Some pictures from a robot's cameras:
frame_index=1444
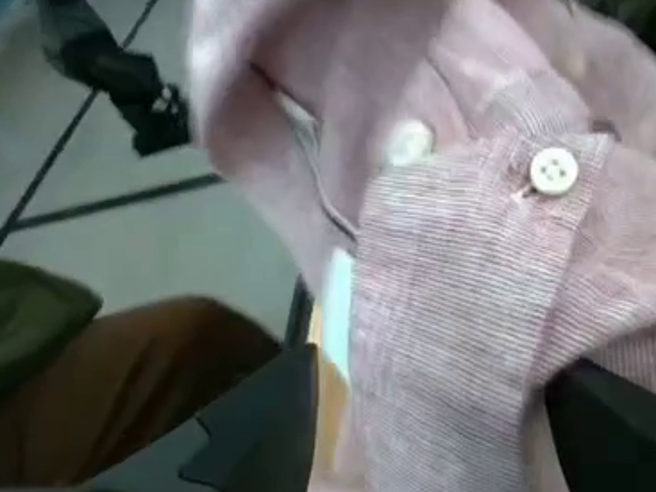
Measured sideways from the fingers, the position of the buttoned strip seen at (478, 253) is 6 millimetres to the right.
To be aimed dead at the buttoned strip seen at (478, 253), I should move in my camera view up.
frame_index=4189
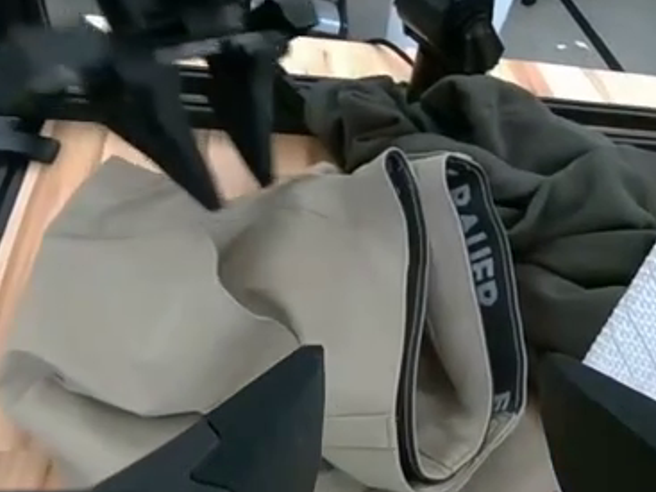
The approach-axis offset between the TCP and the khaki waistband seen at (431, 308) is 195 millimetres.
